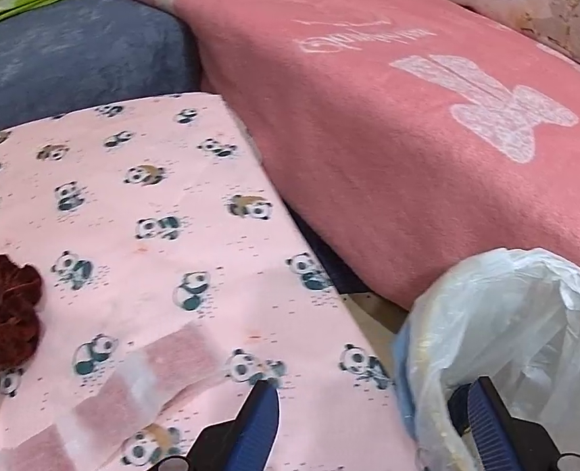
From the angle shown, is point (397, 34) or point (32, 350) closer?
point (32, 350)

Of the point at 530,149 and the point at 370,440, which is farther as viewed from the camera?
the point at 530,149

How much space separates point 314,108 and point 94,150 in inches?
10.49

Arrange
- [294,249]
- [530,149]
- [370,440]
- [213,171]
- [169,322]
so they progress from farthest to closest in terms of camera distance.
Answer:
[530,149], [213,171], [294,249], [169,322], [370,440]

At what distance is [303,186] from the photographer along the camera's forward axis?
0.576m

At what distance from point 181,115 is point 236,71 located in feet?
0.690

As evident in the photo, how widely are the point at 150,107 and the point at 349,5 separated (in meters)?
0.449

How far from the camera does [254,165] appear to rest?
38.3 centimetres

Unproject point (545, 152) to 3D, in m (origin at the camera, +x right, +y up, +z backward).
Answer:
(0.290, 0.105, -0.411)

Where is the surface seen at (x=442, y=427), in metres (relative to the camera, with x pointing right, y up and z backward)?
(0.083, -0.107, -0.204)

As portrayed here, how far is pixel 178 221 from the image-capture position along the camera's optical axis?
320 mm

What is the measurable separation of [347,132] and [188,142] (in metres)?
0.188

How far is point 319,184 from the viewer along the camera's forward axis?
548 mm

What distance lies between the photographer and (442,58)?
0.550 meters

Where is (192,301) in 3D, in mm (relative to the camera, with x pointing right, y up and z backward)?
(-66, -42, -271)

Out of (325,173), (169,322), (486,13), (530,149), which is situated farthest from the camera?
(486,13)

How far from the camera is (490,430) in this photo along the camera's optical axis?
87mm

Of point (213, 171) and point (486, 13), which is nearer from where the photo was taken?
point (213, 171)

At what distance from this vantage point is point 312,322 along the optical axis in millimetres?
270

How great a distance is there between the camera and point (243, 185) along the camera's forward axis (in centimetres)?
35.8

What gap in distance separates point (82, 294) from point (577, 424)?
1.534ft

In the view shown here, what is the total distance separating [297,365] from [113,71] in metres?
0.607

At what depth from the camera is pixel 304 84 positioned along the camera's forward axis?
499 millimetres
